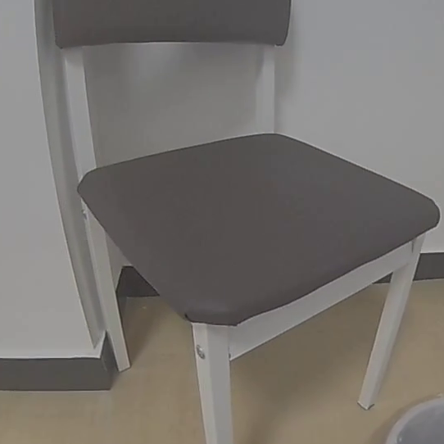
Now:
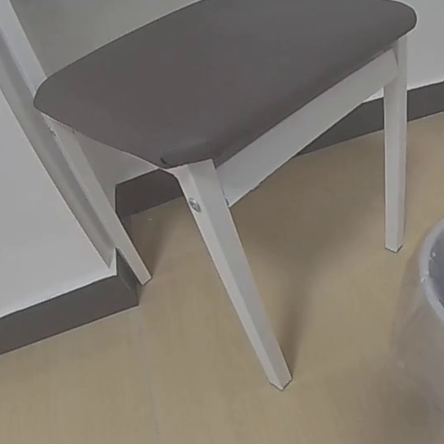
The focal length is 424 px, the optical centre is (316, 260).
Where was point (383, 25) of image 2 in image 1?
[409, 222]
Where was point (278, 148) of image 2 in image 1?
[286, 316]
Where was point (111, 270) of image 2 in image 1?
[96, 352]
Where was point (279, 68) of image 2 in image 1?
[308, 248]
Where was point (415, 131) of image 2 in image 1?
[416, 294]
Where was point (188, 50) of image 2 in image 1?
[231, 195]
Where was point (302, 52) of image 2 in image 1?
[332, 236]
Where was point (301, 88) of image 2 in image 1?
[323, 274]
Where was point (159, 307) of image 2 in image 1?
[129, 398]
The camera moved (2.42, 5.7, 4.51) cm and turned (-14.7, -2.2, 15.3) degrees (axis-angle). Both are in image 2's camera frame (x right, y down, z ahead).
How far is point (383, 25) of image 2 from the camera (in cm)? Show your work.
Same point in image 1: (409, 222)
Lens distortion: too large to triangulate
Depth by eye ≈ 43.4 cm
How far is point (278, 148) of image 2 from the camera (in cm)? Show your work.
Same point in image 1: (286, 316)
Lens distortion: small
Corrected for the turn = (286, 316) rotated by (14.7, 2.2, -15.3) degrees = (304, 212)
Shift in y = 212 - 148 = 64 px
Pixels from centre = 212 - 260 = -48 px
Depth = (focal length × move down - pixels from centre × move ahead) / shift = (424 × 5.7 - (-48) × 4.51) / 64 = (2416.8 - (-216.48)) / 64 = 2633.28 / 64 = 41.1 cm
